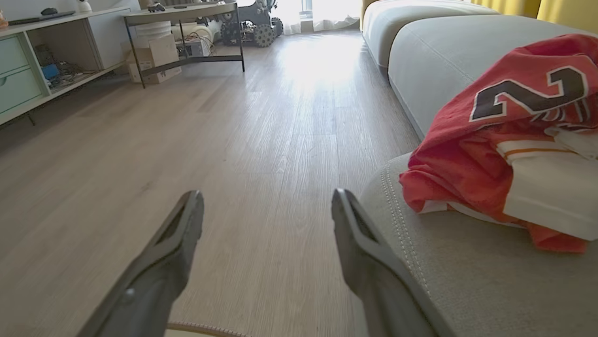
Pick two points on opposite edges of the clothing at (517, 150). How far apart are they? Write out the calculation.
Real span ≈ 17.0 cm
Endpoints: (491, 67), (549, 249)
Span in pixels = sqrt((549 - 491)^2 + (249 - 67)^2) = 191 px
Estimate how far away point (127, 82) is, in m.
2.61
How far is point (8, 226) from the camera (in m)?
1.04
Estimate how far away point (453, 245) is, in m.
0.31
